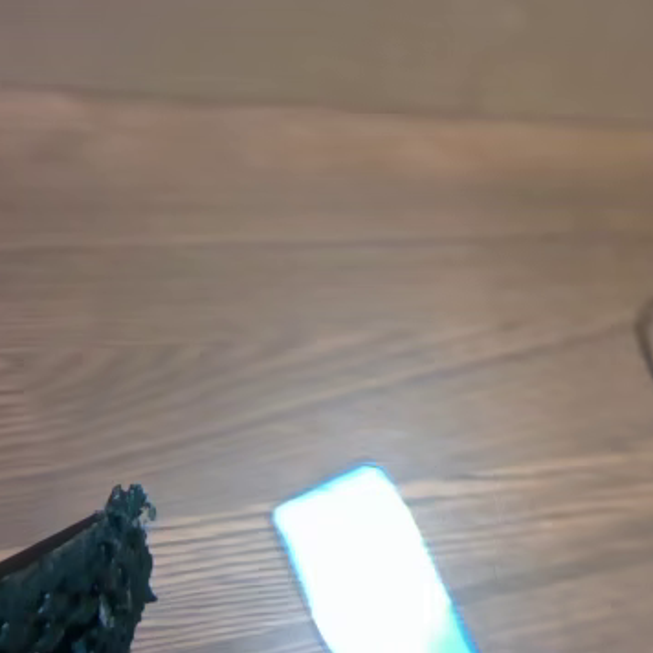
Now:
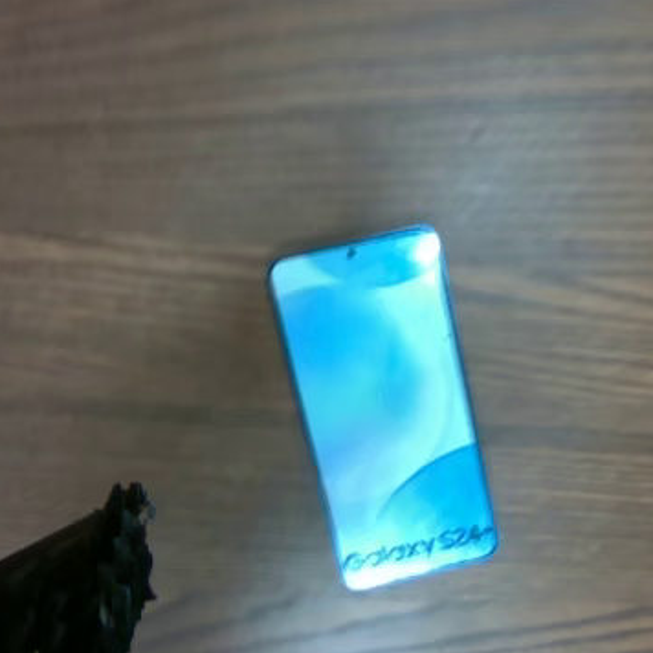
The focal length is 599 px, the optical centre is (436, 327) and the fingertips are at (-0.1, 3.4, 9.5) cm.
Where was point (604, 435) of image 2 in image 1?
[531, 575]
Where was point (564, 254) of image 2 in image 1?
[457, 461]
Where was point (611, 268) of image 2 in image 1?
[487, 463]
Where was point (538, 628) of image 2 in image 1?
out of view
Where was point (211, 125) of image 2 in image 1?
[219, 435]
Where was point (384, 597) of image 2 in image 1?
out of view
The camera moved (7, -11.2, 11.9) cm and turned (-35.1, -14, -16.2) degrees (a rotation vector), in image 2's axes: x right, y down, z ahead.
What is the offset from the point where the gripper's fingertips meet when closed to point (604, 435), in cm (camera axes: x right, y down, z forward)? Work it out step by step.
Match in image 1: (531, 575)
Lens distortion: small
Corrected for the turn = (531, 575) rotated by (35.1, 14, 16.2) degrees = (659, 237)
Shift in y = 237 − 435 = -198 px
Pixels from centre = 237 − 327 = -90 px
Depth = (focal length × move down − pixels from centre × move ahead) ÷ shift = (599 × (-11.2) − (-90) × 11.9) ÷ (-198) = (-6708.8 − (-1071)) ÷ (-198) = -5637.8 ÷ (-198) = 28.5 cm
Right of the camera = (x − centre x) × depth ÷ focal length = (604 − 436) × 28.5 ÷ 599 = 8.0 cm
Down from the camera = (y − centre y) × depth ÷ focal length = (435 − 327) × 28.5 ÷ 599 = 5.1 cm
From the fingertips = (right, down, depth) − fingertips = (8.0, 5.1, 28.5) − (-0.1, 3.4, 9.5) = (8.1, 1.7, 19.0) cm
Would closing now pinch that exact spot? no
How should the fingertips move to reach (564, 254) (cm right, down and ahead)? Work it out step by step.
Match in image 1: (457, 461)
Lens distortion: small
Corrected for the turn = (457, 461) rotated by (35.1, 14, 16.2) degrees = (630, 104)
Shift in y = 104 − 254 = -150 px
Pixels from centre = 104 − 327 = -223 px
Depth = (focal length × move down − pixels from centre × move ahead) ÷ shift = (599 × (-11.2) − (-223) × 11.9) ÷ (-150) = (-6708.8 − (-2653.7)) ÷ (-150) = -4055.1 ÷ (-150) = 27.0 cm
Right of the camera = (x − centre x) × depth ÷ focal length = (564 − 436) × 27.0 ÷ 599 = 5.8 cm
Down from the camera = (y − centre y) × depth ÷ focal length = (254 − 327) × 27.0 ÷ 599 = -3.3 cm
From the fingertips = (right, down, depth) − fingertips = (5.8, -3.3, 27.0) − (-0.1, 3.4, 9.5) = (5.9, -6.7, 17.5) cm
Would closing now pinch that exact spot? no
